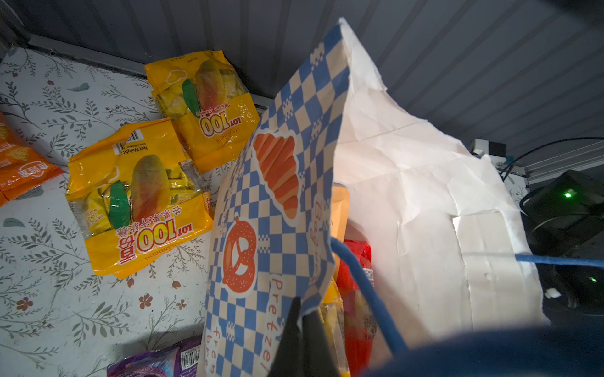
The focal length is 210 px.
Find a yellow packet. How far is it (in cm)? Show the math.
Position in the image: (124, 166)
Opposite edges: (107, 138), (158, 256)
Apparent span = √((158 − 107)² + (256 − 138)²) = 129 px
Physical span ≈ 16.2 cm
Distance from the camera = focal length × physical span ÷ apparent span = 210 × 16.2 ÷ 129 = 26.4 cm
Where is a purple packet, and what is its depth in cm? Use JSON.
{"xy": [173, 362], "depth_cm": 25.3}
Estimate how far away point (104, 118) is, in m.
0.340
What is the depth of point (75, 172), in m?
0.252
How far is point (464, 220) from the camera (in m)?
0.197
